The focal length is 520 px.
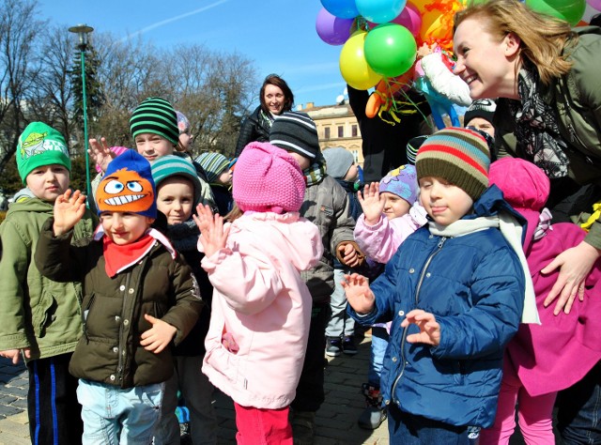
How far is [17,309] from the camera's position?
2666 millimetres

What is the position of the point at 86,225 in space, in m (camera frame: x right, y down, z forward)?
(-1.26, 0.02, 3.08)

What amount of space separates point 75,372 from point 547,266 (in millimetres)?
2255

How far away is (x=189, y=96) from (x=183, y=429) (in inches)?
1235

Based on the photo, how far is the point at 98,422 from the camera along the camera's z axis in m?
2.58

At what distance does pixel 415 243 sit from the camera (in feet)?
7.58

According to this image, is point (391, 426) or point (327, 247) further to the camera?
point (327, 247)

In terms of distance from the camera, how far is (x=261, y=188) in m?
2.46

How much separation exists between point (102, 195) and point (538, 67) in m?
2.03

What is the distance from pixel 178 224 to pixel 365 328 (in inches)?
153

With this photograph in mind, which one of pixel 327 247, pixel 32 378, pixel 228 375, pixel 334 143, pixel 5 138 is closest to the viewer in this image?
pixel 228 375

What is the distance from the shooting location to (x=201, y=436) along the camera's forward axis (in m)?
3.08

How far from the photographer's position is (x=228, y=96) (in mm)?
34719

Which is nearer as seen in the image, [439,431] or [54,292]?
[439,431]

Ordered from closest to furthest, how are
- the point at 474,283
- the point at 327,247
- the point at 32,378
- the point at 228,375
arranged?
the point at 474,283 → the point at 228,375 → the point at 32,378 → the point at 327,247

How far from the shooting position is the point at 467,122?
13.7ft

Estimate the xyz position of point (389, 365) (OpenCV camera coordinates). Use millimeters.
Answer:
(377, 609, 2227)

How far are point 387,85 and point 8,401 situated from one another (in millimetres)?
4099

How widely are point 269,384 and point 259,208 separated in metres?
0.81

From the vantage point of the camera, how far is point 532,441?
262cm

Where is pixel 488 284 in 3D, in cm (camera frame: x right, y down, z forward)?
(71, 23, 196)

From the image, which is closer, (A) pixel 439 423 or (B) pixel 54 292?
(A) pixel 439 423

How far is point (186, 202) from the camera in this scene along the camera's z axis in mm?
3221
